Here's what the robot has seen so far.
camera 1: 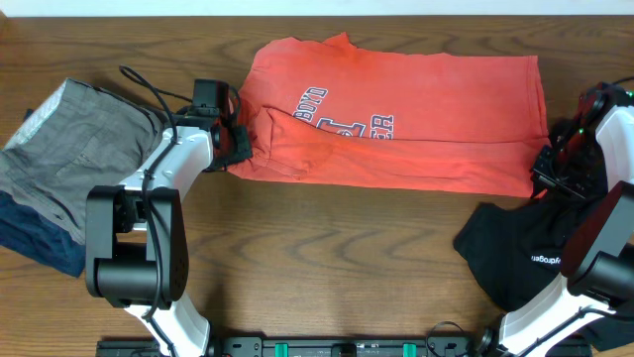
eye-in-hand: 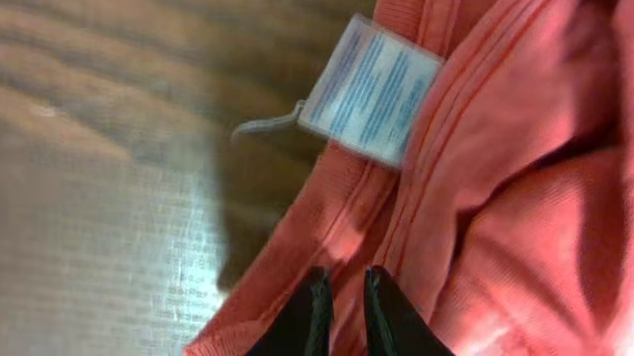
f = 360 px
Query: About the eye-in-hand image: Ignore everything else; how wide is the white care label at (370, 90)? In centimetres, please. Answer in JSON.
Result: {"answer_cm": 2.9}
